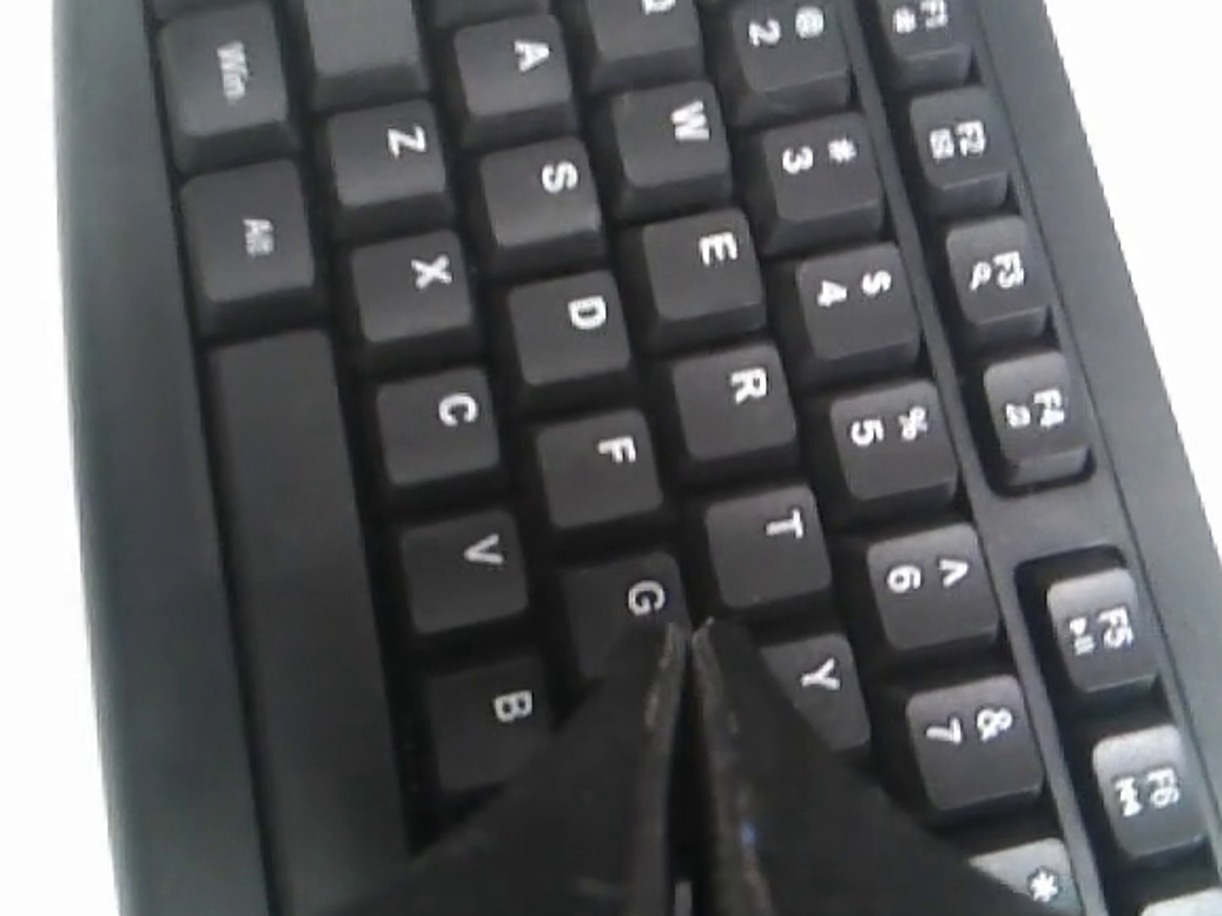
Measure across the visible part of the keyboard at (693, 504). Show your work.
Actual span ≈ 14.4 cm
Endpoints: (83, 504), (1197, 504)
Span in pixels = 1197 - 83 = 1114 px
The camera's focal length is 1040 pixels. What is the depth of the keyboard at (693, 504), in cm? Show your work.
Distance from the camera = focal length * actual span / span in pixels = 1040 * 14.4 / 1114 = 13.4 cm
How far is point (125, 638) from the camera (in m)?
0.132
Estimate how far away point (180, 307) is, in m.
0.139
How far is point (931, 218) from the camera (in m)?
0.140
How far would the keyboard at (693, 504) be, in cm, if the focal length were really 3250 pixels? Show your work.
Distance from the camera = focal length * actual span / span in pixels = 3250 * 14.4 / 1114 = 42.0 cm
